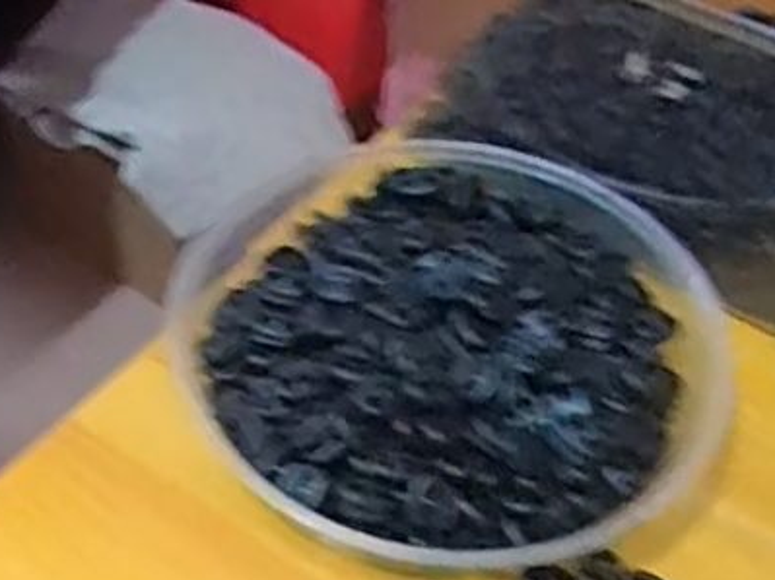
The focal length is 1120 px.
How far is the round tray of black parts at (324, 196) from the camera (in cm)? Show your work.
Opposite edges: (166, 352), (730, 352)
Real size ≈ 24.5 cm
Size in pixels = 730 − 166 = 564 px
Depth = focal length × real size ÷ size in pixels = 1120 × 24.5 ÷ 564 = 48.7 cm
